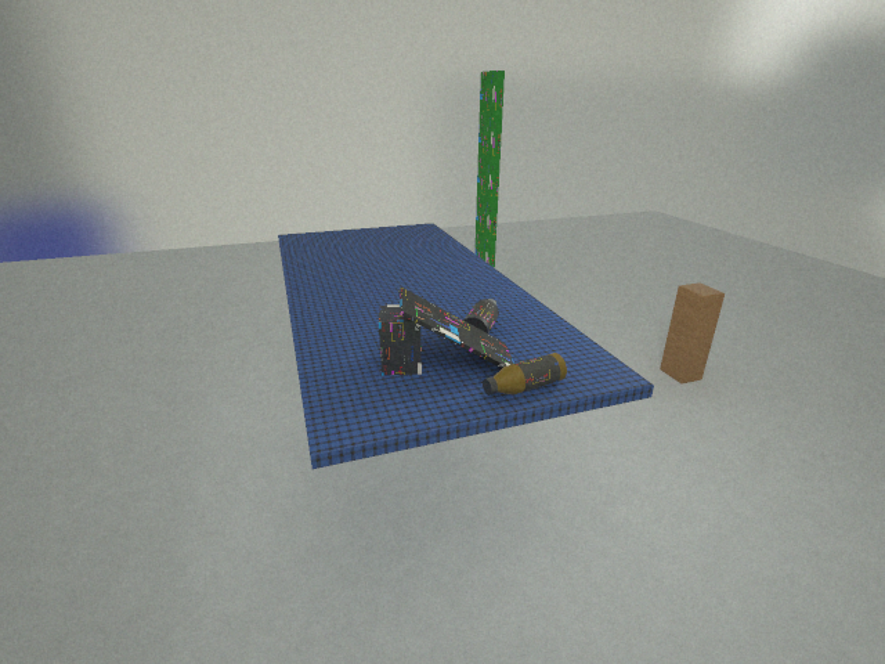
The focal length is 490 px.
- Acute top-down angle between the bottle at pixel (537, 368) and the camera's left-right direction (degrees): 28
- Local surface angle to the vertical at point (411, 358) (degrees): 0
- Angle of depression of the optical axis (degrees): 26
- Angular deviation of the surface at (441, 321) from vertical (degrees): 58
